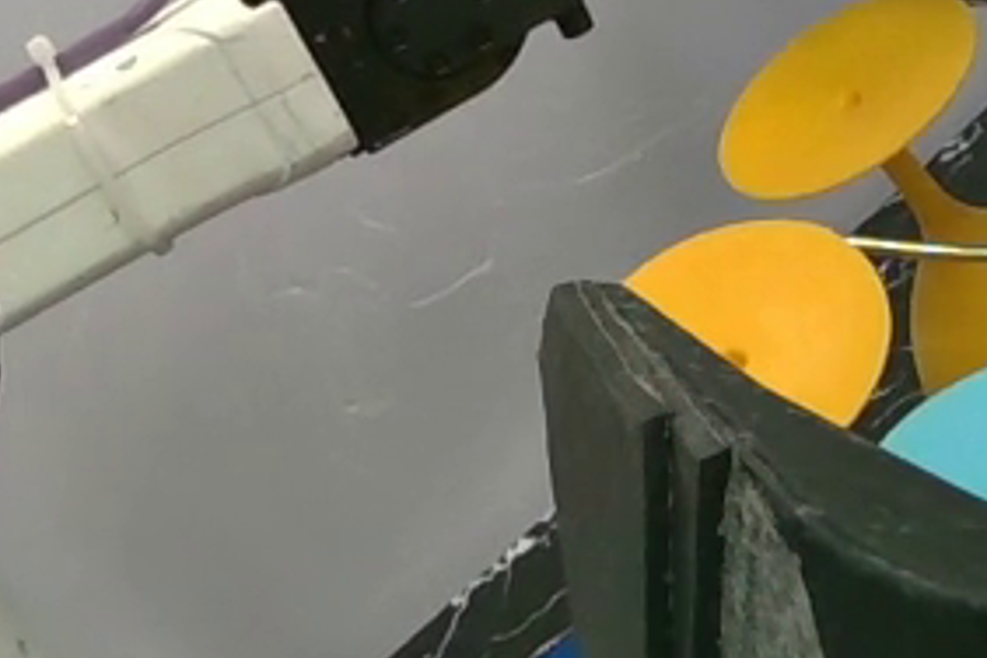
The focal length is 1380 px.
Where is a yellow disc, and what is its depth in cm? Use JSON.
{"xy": [855, 85], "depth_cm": 36.1}
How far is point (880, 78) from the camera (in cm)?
35.6
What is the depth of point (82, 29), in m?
0.744
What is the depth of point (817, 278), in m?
0.295
